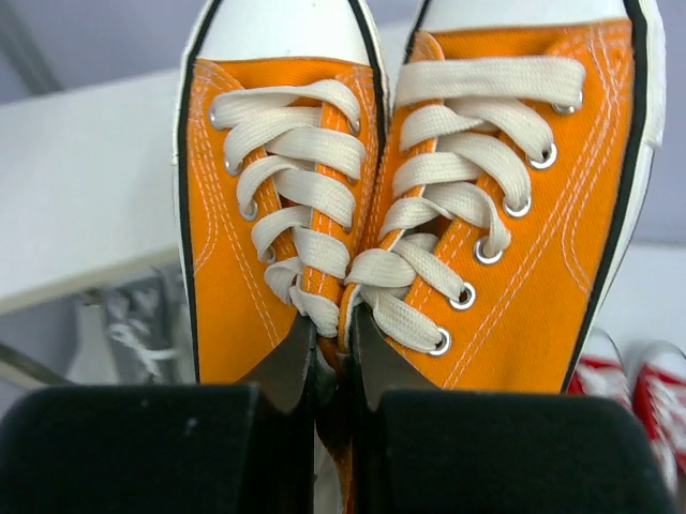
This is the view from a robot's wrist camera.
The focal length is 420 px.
Based on this photo, what's the distance between the spot at (557, 299) and the spot at (169, 58)?
A. 20.7 inches
B. 44.6 inches
A

Give me the range from the camera to the spot at (169, 58).
A. 40.8 inches
B. 19.6 inches
B

Tell me how far it is between the spot at (169, 280) and the spot at (277, 133).
A. 18.3 inches
B. 53.9 inches
C. 31.4 inches
A

Estimate how far from the lens the spot at (332, 371) is.
A. 2.1 inches
B. 9.9 inches
C. 4.6 inches
C

